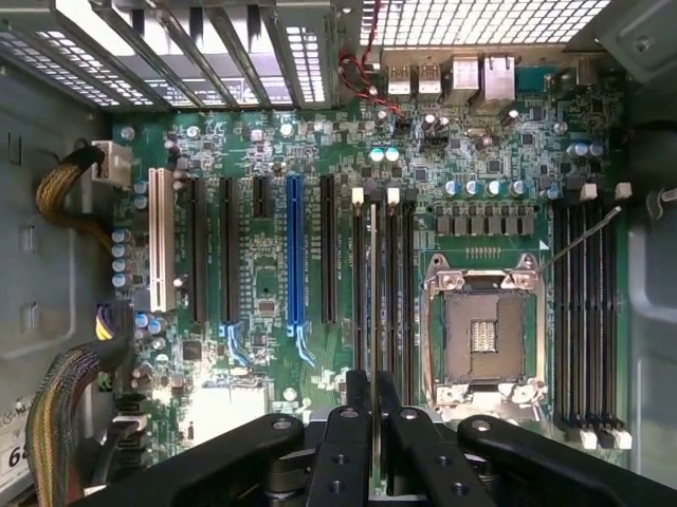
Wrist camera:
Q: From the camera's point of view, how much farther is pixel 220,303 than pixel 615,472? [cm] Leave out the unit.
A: 17.5
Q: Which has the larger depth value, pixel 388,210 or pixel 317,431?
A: pixel 388,210
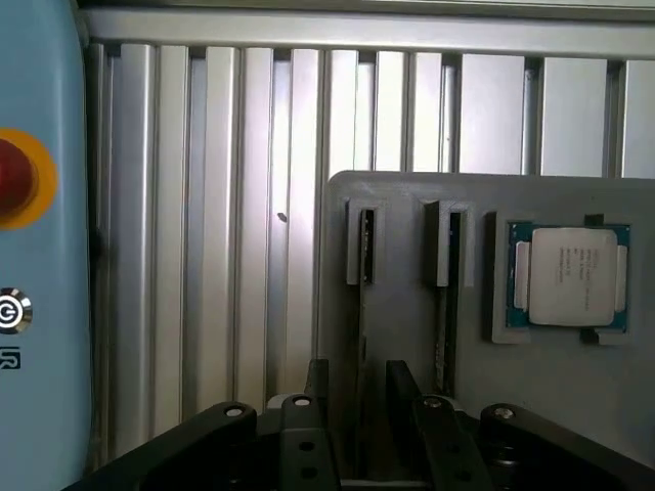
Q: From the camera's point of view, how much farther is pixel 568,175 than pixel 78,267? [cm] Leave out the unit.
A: 3.5
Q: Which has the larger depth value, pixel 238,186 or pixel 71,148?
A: pixel 238,186
